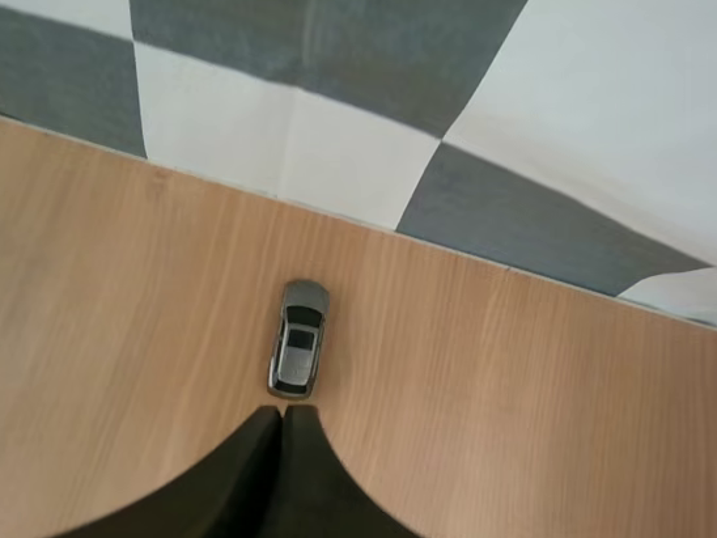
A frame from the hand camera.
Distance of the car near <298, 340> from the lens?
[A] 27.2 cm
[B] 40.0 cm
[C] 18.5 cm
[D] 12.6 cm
[A] 27.2 cm
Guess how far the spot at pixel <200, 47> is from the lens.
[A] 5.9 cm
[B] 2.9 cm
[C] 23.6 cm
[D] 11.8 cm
[C] 23.6 cm
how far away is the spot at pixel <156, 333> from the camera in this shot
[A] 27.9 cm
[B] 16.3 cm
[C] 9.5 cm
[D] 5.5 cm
[A] 27.9 cm
